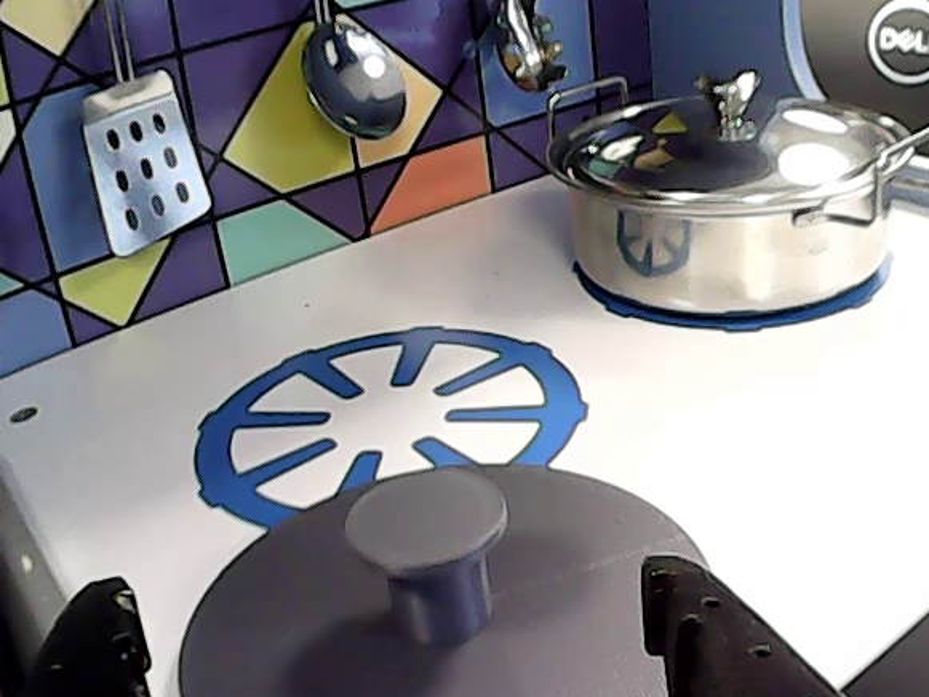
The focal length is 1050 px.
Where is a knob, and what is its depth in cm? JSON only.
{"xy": [427, 544], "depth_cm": 17.2}
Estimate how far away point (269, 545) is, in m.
0.213
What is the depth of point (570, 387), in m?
0.269
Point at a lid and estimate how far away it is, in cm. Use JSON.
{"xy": [320, 672], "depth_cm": 17.9}
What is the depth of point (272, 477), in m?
0.244
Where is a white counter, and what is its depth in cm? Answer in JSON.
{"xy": [768, 432], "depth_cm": 24.1}
